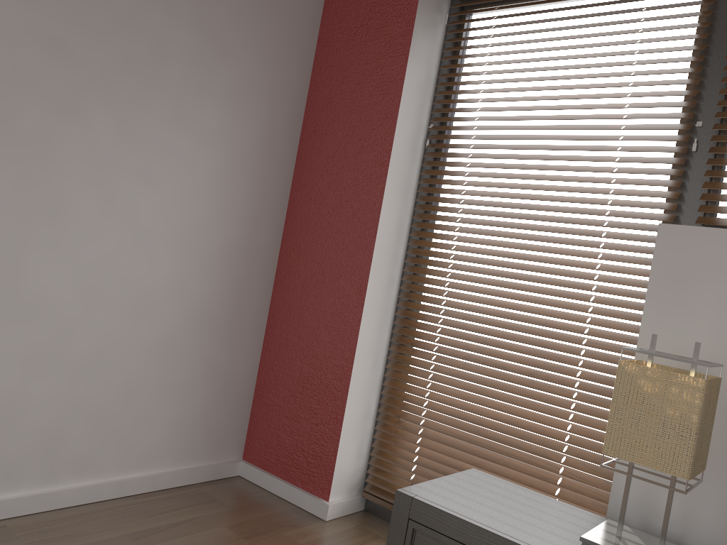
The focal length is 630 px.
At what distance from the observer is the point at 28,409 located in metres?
1.95

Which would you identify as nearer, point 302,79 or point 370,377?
point 370,377

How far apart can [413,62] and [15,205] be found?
1.46 m

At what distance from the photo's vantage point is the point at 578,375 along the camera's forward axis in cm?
208

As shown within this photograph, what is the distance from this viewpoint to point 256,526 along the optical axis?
2.19 m

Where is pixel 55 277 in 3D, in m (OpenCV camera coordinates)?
(-0.96, 0.01, 1.96)

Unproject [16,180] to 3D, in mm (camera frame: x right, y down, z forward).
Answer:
(-1007, -267, 1829)

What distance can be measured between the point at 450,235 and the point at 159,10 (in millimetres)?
1281

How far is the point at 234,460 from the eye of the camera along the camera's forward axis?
2641mm

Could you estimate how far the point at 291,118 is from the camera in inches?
103

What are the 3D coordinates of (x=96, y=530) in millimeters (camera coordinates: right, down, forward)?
(-829, 801, 1953)

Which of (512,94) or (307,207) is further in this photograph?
(307,207)

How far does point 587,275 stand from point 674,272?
0.42 metres

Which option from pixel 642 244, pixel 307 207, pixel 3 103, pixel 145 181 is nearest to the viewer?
pixel 3 103

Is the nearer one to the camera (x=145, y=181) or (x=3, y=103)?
(x=3, y=103)

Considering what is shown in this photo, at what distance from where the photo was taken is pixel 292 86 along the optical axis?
2602 millimetres

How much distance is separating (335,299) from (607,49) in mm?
1314

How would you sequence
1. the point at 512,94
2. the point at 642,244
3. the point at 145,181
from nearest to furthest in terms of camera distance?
the point at 642,244 → the point at 145,181 → the point at 512,94

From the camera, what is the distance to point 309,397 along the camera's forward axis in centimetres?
248

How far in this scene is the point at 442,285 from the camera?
7.74 feet

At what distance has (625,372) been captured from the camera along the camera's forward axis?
1.38 m

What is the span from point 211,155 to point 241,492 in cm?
131

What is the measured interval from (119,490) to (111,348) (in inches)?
20.1
